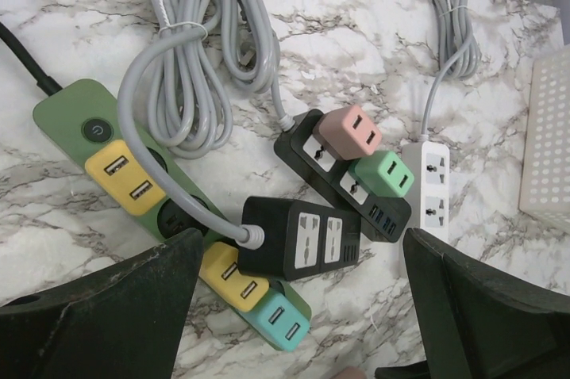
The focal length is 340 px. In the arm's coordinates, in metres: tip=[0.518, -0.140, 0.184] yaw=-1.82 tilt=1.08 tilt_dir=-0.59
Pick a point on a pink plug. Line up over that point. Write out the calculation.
Pink plug: pixel (346, 135)
Spot straight below the gripper: (257, 235)
Error right in the image ~ 0.087 m
Error up in the image ~ 0.078 m
Image right, in the arm's axes = (cos(yaw), sin(yaw)) = (cos(-1.82), sin(-1.82)) = (-0.247, -0.969)
Image up, in the arm's axes = (-sin(yaw), cos(yaw)) = (0.969, -0.247)
Move = error right * image right + error up * image up = 0.087 * (-0.247, -0.969) + 0.078 * (0.969, -0.247) = (0.054, -0.104) m
Goal = tip + move = (0.518, -0.140) + (0.054, -0.104) = (0.572, -0.244) m
Length of the move = sqrt(0.054**2 + (-0.104)**2) = 0.117 m
Lined up to begin with (within 0.02 m)? 0.117 >= 0.02, so no
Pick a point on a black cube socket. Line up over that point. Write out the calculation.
Black cube socket: pixel (311, 237)
Spot straight below the gripper: (257, 235)
Error right in the image ~ 0.043 m
Error up in the image ~ -0.002 m
Image right, in the arm's axes = (cos(yaw), sin(yaw)) = (cos(-1.82), sin(-1.82)) = (-0.247, -0.969)
Image up, in the arm's axes = (-sin(yaw), cos(yaw)) = (0.969, -0.247)
Move = error right * image right + error up * image up = 0.043 * (-0.247, -0.969) + (-0.002) * (0.969, -0.247) = (-0.013, -0.041) m
Goal = tip + move = (0.518, -0.140) + (-0.013, -0.041) = (0.505, -0.181) m
Length of the move = sqrt((-0.013)**2 + (-0.041)**2) = 0.043 m
Lined up to begin with (within 0.02 m)? 0.043 >= 0.02, so no
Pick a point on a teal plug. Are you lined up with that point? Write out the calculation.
Teal plug: pixel (282, 322)
Spot straight below the gripper: (257, 235)
Error right in the image ~ 0.033 m
Error up in the image ~ -0.060 m
Image right, in the arm's axes = (cos(yaw), sin(yaw)) = (cos(-1.82), sin(-1.82)) = (-0.247, -0.969)
Image up, in the arm's axes = (-sin(yaw), cos(yaw)) = (0.969, -0.247)
Move = error right * image right + error up * image up = 0.033 * (-0.247, -0.969) + (-0.060) * (0.969, -0.247) = (-0.066, -0.017) m
Goal = tip + move = (0.518, -0.140) + (-0.066, -0.017) = (0.452, -0.157) m
Length of the move = sqrt((-0.066)**2 + (-0.017)**2) = 0.068 m
Lined up (within 0.02 m)? 0.068 >= 0.02, so no
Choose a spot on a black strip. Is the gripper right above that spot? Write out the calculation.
Black strip: pixel (379, 220)
Spot straight below the gripper: (257, 235)
Error right in the image ~ 0.162 m
Error up in the image ~ 0.013 m
Image right, in the arm's axes = (cos(yaw), sin(yaw)) = (cos(-1.82), sin(-1.82)) = (-0.247, -0.969)
Image up, in the arm's axes = (-sin(yaw), cos(yaw)) = (0.969, -0.247)
Move = error right * image right + error up * image up = 0.162 * (-0.247, -0.969) + 0.013 * (0.969, -0.247) = (-0.027, -0.160) m
Goal = tip + move = (0.518, -0.140) + (-0.027, -0.160) = (0.491, -0.300) m
Length of the move = sqrt((-0.027)**2 + (-0.160)**2) = 0.162 m
Lined up (within 0.02 m)? 0.162 >= 0.02, so no
